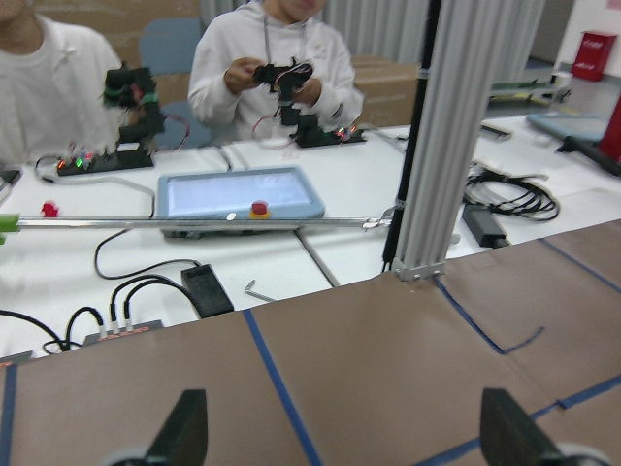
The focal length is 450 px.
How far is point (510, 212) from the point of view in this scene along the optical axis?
832mm

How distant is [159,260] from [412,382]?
0.396 meters

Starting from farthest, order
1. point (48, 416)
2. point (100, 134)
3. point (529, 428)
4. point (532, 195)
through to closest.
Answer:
point (100, 134)
point (532, 195)
point (48, 416)
point (529, 428)

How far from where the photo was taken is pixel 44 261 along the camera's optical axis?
2.123ft

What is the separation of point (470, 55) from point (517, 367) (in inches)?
12.14

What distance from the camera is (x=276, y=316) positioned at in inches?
17.84

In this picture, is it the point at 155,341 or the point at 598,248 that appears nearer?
the point at 155,341

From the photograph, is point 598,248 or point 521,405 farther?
point 598,248

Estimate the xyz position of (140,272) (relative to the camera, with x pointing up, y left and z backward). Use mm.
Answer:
(-52, 228, -587)

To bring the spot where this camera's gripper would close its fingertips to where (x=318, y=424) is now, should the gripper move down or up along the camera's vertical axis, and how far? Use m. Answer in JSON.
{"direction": "down", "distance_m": 0.103}

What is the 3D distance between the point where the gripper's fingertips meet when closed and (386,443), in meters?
0.241

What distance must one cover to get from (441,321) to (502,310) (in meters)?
0.070

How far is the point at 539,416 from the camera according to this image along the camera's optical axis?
0.389 metres

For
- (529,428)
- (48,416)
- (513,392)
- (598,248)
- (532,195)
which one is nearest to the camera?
(529,428)

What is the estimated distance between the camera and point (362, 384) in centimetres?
40.4

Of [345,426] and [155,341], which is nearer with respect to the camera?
[345,426]

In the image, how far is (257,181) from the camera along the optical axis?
0.832m

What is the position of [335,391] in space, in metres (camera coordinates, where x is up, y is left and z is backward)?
(-0.141, -0.018, -0.398)

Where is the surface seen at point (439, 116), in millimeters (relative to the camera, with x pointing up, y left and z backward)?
(125, -133, -481)

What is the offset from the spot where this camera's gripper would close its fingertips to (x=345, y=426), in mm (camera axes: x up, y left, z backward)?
(-104, -14, -215)

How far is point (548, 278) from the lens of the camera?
0.515 metres

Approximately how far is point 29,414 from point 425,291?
1.272 ft

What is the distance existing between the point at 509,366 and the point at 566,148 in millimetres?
734

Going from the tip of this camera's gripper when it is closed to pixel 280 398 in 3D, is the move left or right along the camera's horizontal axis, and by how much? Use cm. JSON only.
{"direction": "left", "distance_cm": 4.1}

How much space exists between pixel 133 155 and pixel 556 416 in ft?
2.649

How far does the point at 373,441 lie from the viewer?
368 millimetres

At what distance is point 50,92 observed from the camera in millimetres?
942
